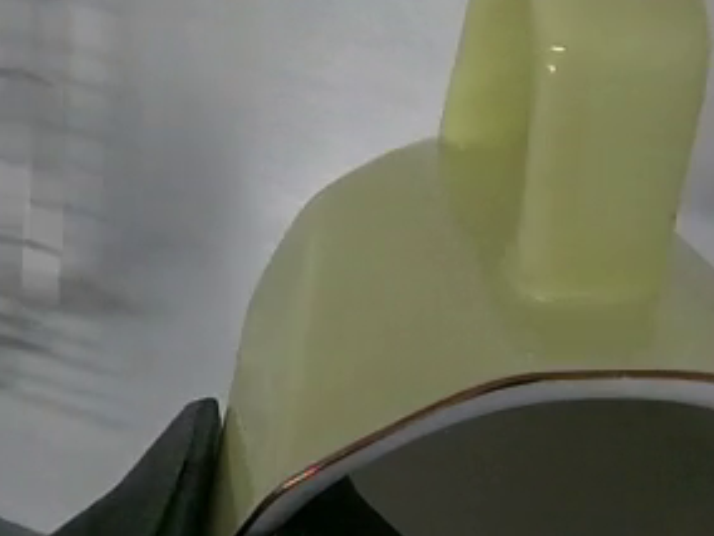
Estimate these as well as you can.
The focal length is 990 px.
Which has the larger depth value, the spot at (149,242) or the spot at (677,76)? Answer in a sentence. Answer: Of the spot at (149,242) and the spot at (677,76), the one sitting further away is the spot at (149,242).
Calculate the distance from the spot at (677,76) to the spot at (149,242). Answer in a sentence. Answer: The estimated distance from the spot at (149,242) to the spot at (677,76) is 28.5 centimeters.
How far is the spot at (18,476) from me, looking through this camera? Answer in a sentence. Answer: The z-distance from the camera to the spot at (18,476) is 41.1 centimeters.
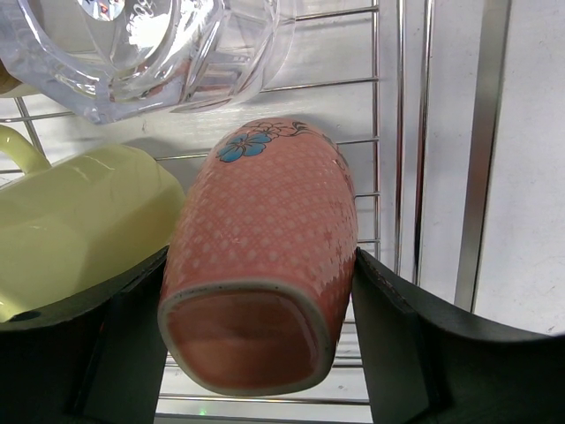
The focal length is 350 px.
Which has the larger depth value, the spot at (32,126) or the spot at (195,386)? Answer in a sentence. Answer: Of the spot at (32,126) and the spot at (195,386), the one sitting further away is the spot at (195,386).
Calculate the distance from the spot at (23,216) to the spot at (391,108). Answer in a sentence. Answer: The estimated distance from the spot at (391,108) to the spot at (23,216) is 17.9 centimeters.
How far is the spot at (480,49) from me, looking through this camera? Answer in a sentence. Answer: The z-distance from the camera to the spot at (480,49) is 17.6 centimeters.
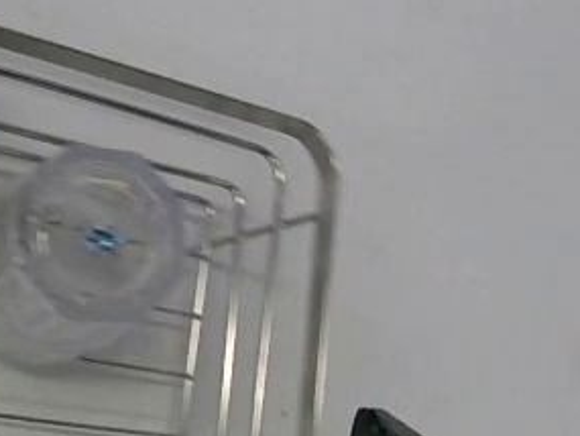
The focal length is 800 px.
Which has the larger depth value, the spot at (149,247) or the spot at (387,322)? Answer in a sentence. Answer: Of the spot at (149,247) and the spot at (387,322), the one sitting further away is the spot at (387,322).
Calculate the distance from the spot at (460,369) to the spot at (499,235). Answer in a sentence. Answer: The estimated distance from the spot at (499,235) to the spot at (460,369) is 9.4 centimeters.
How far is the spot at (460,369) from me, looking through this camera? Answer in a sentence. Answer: The z-distance from the camera to the spot at (460,369) is 49.5 centimeters.
